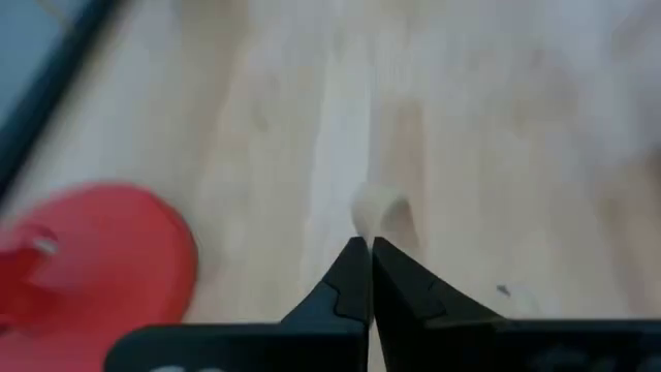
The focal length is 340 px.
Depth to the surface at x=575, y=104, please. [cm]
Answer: ~28.3cm
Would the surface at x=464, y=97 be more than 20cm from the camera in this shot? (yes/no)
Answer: yes
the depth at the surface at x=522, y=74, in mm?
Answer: ~298mm
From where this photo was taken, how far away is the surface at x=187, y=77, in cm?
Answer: ~31.1cm
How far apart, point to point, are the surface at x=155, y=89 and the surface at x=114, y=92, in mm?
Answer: ~39mm
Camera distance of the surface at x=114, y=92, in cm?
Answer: ~30.6cm
